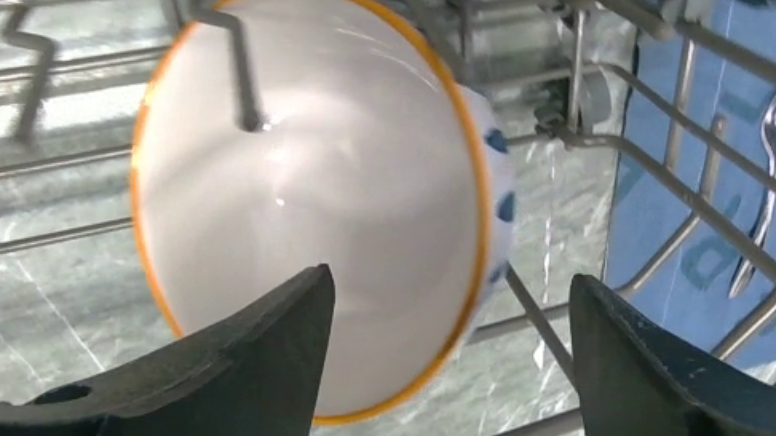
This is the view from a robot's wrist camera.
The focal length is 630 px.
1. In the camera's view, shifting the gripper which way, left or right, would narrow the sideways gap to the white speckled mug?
left
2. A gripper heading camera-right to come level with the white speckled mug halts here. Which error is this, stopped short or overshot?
overshot
